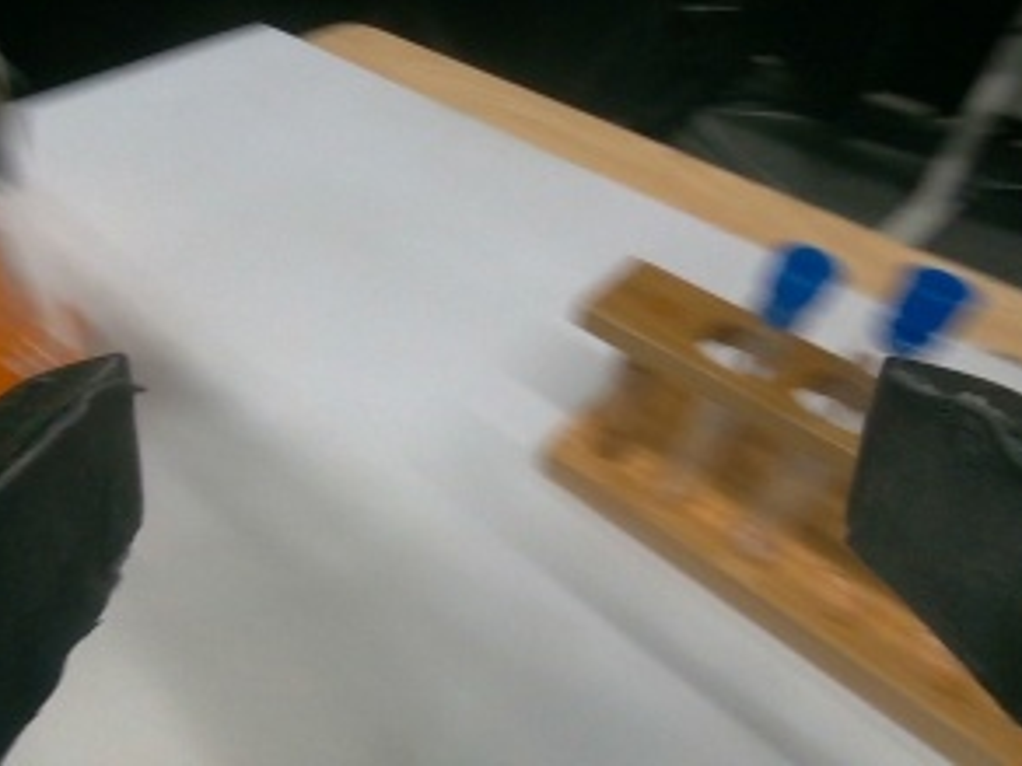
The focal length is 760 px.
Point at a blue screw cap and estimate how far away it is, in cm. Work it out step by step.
Location: (806, 274)
Edges: (764, 315), (821, 249)
Size in pixels = sqrt((821 - 764)^2 + (315 - 249)^2) = 87 px
Actual size: about 2.1 cm
Depth = focal length * actual size / size in pixels = 760 * 2.1 / 87 = 18.3 cm
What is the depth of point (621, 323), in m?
0.23
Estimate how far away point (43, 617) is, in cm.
6.8
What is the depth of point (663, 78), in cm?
162.8
